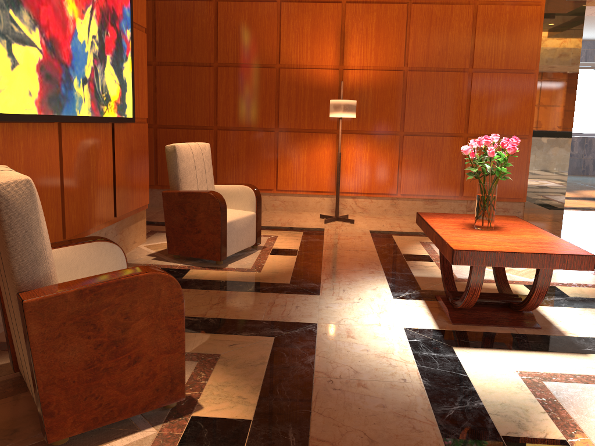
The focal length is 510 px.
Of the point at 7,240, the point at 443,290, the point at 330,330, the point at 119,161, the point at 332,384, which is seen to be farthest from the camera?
the point at 119,161

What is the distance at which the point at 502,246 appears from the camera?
2779 mm

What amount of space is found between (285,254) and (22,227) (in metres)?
3.03

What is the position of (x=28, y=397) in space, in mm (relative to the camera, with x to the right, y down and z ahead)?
(-1123, 814, 2146)

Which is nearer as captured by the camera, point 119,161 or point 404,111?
point 119,161

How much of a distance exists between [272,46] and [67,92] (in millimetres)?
3726

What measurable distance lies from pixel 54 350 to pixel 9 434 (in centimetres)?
45

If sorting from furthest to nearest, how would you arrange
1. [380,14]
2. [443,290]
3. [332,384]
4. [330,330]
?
[380,14]
[443,290]
[330,330]
[332,384]

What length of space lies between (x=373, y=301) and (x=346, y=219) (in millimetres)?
2753

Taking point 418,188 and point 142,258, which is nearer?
point 142,258

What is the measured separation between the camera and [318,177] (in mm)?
6702

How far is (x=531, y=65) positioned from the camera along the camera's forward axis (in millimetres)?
6324

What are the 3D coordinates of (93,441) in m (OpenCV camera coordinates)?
(-0.74, 0.87, 1.87)

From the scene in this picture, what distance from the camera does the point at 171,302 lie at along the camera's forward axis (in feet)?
6.50

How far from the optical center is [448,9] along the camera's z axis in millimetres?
6288

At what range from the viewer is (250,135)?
6679mm

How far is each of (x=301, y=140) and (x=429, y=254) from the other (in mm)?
2560

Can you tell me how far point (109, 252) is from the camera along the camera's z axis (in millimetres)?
2434

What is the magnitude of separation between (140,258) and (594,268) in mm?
3306

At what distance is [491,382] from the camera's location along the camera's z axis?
2.38 metres

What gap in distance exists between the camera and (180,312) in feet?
6.59

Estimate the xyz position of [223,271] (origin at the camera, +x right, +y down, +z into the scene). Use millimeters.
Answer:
(-579, 540, 4025)

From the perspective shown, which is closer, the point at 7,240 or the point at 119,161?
the point at 7,240
